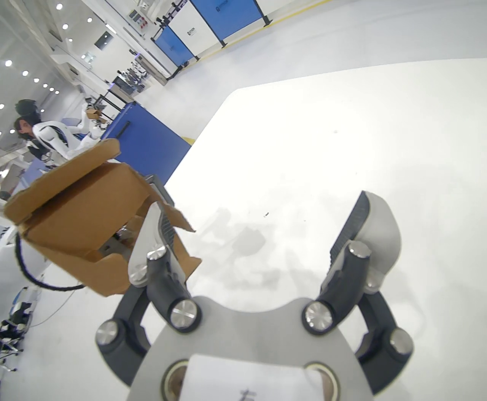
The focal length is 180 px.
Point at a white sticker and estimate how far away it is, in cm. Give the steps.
Position in the image: (247, 380)
Edge pixels: (183, 377), (323, 377)
Span in the image = 323 − 183 = 140 px
Physical span ≈ 3.5 cm
Depth = focal length × physical span ÷ span in the image = 180 × 3.5 ÷ 140 = 4.5 cm
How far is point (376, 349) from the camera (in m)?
0.063
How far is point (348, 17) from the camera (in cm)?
179.1
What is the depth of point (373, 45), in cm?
139.2
